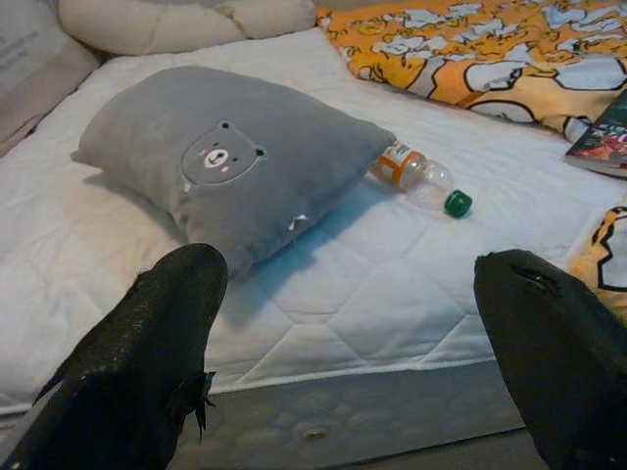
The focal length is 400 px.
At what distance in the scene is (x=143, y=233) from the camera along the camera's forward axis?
1.733ft

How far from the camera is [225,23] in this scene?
1250mm

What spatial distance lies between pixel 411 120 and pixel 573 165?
0.264 m

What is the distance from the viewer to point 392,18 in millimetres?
1250

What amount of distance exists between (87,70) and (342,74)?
75.5 centimetres

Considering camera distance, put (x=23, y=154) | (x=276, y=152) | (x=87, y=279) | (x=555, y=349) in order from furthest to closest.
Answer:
1. (x=23, y=154)
2. (x=87, y=279)
3. (x=276, y=152)
4. (x=555, y=349)

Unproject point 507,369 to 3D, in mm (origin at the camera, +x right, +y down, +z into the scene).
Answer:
(40, 28, 85)

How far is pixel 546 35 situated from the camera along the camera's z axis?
3.206 feet

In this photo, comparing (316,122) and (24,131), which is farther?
(24,131)

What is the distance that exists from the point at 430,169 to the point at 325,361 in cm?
26.7

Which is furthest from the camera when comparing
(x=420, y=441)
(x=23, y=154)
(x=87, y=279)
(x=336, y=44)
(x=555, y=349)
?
(x=336, y=44)

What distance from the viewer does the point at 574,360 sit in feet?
0.218

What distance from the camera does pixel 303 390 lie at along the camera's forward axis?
17.61 inches

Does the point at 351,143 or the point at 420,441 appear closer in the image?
the point at 351,143

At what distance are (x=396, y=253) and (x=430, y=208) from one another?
0.287 feet

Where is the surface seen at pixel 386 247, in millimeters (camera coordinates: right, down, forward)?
(81, 13, 472)

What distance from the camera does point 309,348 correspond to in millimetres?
427

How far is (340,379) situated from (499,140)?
1.444ft

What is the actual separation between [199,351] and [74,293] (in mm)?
460

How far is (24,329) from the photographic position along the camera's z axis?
0.441 meters

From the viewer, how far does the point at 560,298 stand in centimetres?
7.3

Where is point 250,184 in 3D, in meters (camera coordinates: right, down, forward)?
(-0.065, -0.051, 0.400)
